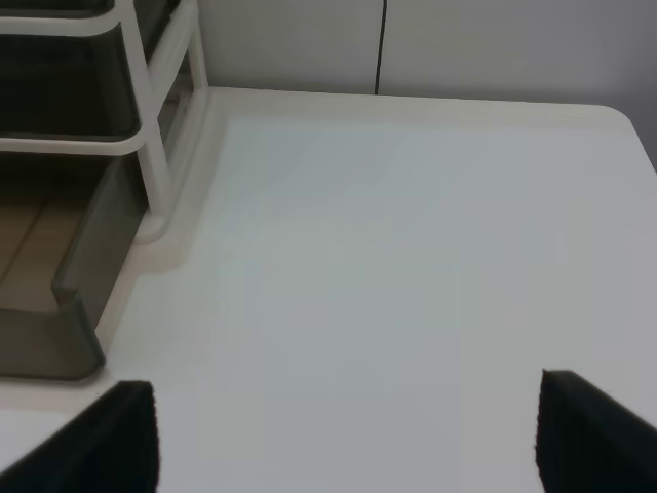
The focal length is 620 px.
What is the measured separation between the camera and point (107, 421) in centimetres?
9.8

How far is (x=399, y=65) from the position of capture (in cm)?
62.2

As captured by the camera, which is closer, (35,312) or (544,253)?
(35,312)

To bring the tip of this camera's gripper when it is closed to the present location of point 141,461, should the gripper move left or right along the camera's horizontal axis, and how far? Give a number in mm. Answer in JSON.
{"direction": "left", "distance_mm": 37}

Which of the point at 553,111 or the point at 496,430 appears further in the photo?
the point at 553,111

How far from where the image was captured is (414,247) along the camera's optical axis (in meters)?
0.479

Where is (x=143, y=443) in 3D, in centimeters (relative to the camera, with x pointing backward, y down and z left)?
(-11.0, 3.4, 3.2)

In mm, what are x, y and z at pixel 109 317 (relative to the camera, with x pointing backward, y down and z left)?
(-428, 46, 149)

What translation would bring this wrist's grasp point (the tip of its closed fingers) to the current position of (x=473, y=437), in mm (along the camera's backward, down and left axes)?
(-252, 80, -83)

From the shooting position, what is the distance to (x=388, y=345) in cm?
41.5

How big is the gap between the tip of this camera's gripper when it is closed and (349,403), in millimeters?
274

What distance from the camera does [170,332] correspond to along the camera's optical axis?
0.421 meters

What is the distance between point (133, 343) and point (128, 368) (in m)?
0.019

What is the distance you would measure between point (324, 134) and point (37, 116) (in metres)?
0.261

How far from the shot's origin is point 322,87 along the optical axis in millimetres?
643

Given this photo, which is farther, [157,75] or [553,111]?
[553,111]

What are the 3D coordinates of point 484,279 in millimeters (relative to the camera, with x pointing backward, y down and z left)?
(-457, 21, -116)

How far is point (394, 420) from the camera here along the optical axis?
1.241 feet

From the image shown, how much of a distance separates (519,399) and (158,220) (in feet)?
0.947

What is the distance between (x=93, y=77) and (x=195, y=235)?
0.148 m

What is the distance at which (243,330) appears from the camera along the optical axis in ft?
1.387

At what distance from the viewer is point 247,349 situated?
41.2cm

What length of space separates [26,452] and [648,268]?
0.439 m

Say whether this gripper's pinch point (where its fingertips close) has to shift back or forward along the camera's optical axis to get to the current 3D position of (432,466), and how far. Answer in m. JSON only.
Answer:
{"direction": "forward", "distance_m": 0.239}

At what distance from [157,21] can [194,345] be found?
0.803 feet
